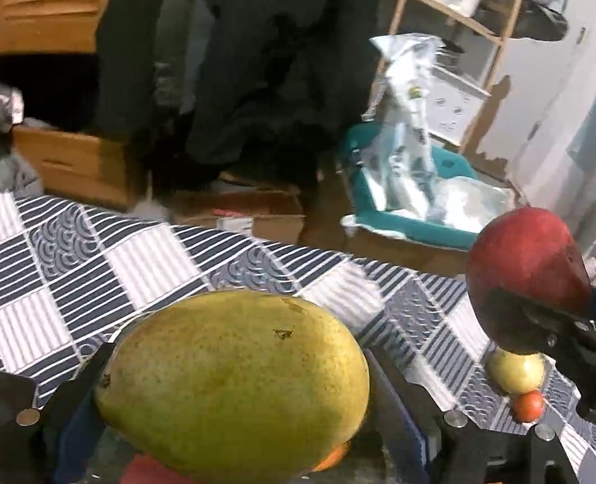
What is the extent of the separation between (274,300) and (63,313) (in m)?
0.283

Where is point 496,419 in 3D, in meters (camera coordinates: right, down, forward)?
(0.260, 0.214, 0.341)

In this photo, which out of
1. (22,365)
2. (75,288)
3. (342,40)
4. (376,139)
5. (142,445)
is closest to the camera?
(142,445)

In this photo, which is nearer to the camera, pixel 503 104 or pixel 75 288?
pixel 75 288

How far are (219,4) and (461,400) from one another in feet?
1.961

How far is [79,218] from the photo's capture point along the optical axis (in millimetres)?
312

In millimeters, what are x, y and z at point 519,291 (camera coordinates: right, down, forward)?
(95, 19, 124)

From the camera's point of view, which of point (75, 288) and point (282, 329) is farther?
point (75, 288)

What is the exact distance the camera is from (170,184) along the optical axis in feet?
2.578

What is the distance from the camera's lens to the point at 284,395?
0.073 meters

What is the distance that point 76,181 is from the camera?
715 millimetres

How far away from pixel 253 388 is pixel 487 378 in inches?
16.75

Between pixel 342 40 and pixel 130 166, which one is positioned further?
pixel 130 166

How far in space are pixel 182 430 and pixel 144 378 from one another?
0.016 meters

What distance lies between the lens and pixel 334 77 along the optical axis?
1.793ft

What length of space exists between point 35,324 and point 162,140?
23.66 inches

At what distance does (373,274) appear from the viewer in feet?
1.287

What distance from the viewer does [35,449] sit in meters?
0.050

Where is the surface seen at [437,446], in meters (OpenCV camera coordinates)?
(0.035, 0.047, 0.067)

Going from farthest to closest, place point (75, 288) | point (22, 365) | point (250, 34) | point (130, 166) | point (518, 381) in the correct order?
1. point (130, 166)
2. point (250, 34)
3. point (518, 381)
4. point (75, 288)
5. point (22, 365)

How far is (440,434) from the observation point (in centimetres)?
7.0

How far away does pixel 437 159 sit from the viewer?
2.562ft

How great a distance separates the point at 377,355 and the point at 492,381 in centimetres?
38.4
